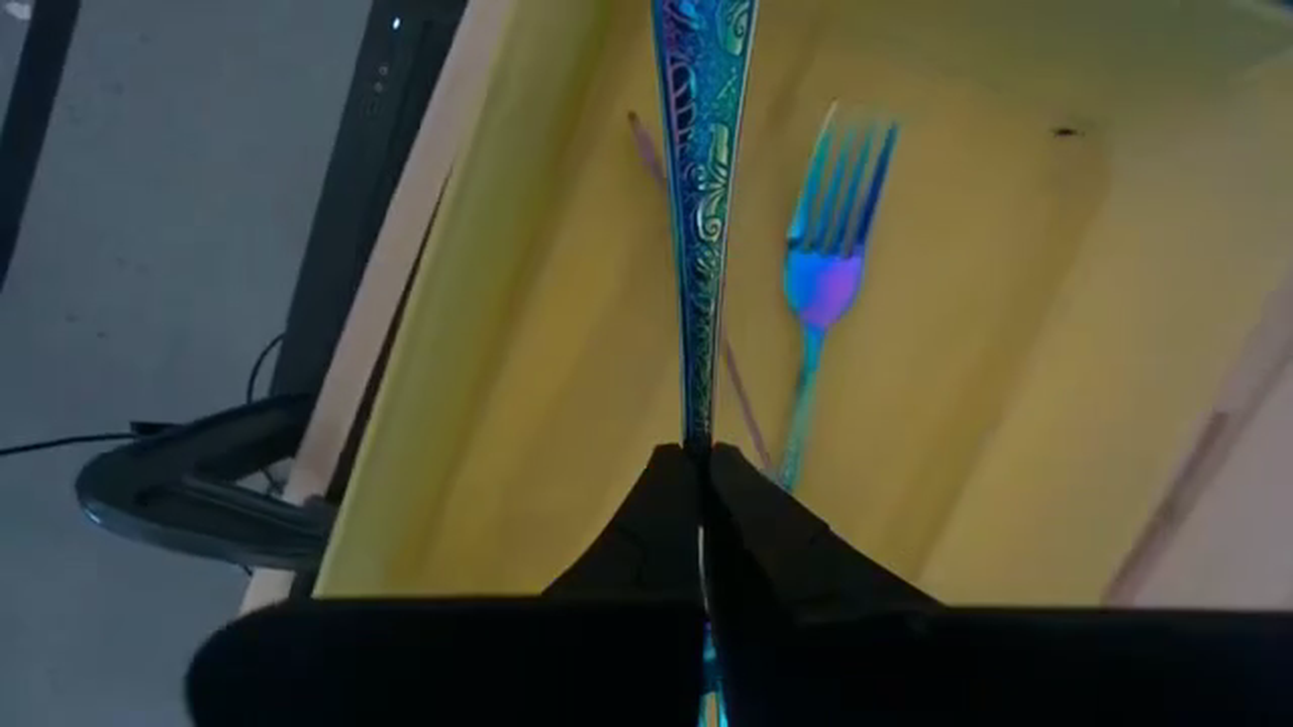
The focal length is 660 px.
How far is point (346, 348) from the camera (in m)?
0.221
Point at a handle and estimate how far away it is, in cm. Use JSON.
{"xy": [815, 336], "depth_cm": 21.6}
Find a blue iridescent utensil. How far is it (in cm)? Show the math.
Pixel: (833, 221)
Opposite edges: (786, 291), (849, 307)
Size in the image = √((849 − 786)² + (307 − 291)²) = 65 px
Physical size ≈ 2.1 cm
Distance = focal length × physical size / size in the image = 660 × 2.1 / 65 = 21.3 cm
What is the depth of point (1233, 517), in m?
0.216
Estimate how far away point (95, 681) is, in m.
1.211
